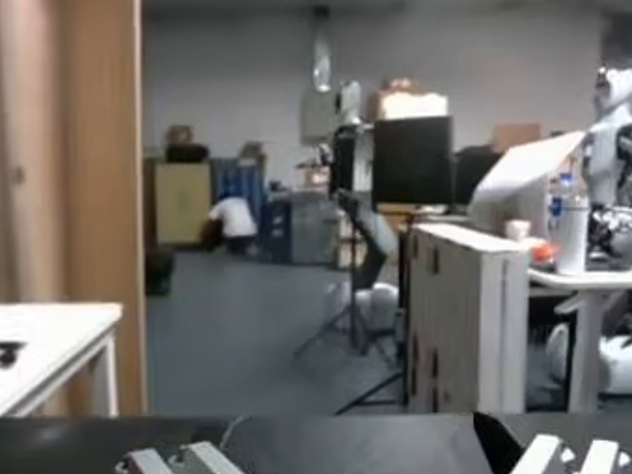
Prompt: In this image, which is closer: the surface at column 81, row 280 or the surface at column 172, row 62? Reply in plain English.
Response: Between the surface at column 81, row 280 and the surface at column 172, row 62, the one closer to the camera is the surface at column 81, row 280.

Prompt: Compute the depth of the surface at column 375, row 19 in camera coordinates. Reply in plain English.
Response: Relative to the camera, the surface at column 375, row 19 sits at a depth of 7.69 m.

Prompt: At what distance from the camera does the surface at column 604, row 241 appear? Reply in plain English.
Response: As far as I can tell, the surface at column 604, row 241 is 2.68 m from the camera.

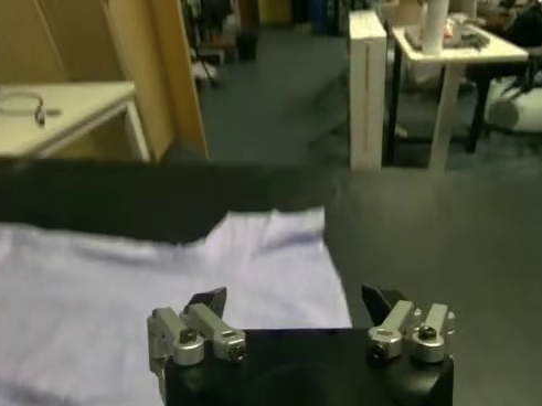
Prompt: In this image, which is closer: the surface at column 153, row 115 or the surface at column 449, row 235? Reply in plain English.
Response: Between the surface at column 153, row 115 and the surface at column 449, row 235, the one closer to the camera is the surface at column 449, row 235.

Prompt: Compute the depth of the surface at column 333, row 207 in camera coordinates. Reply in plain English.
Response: Relative to the camera, the surface at column 333, row 207 sits at a depth of 0.55 m.

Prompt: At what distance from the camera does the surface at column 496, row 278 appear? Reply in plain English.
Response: As far as I can tell, the surface at column 496, row 278 is 0.40 m from the camera.

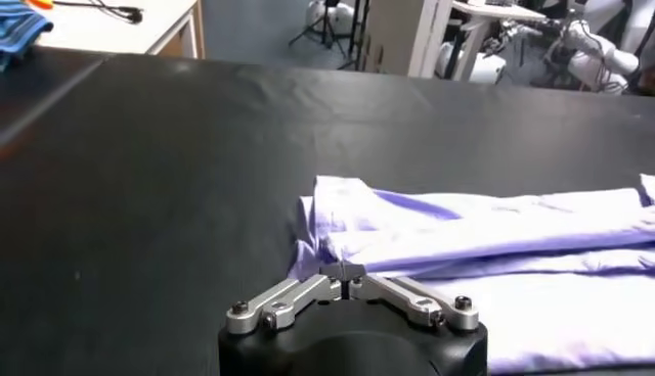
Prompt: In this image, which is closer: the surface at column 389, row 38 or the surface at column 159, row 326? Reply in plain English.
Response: Between the surface at column 389, row 38 and the surface at column 159, row 326, the one closer to the camera is the surface at column 159, row 326.

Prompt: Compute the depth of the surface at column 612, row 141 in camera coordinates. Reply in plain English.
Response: Relative to the camera, the surface at column 612, row 141 sits at a depth of 0.53 m.

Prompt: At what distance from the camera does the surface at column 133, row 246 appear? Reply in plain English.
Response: As far as I can tell, the surface at column 133, row 246 is 0.27 m from the camera.

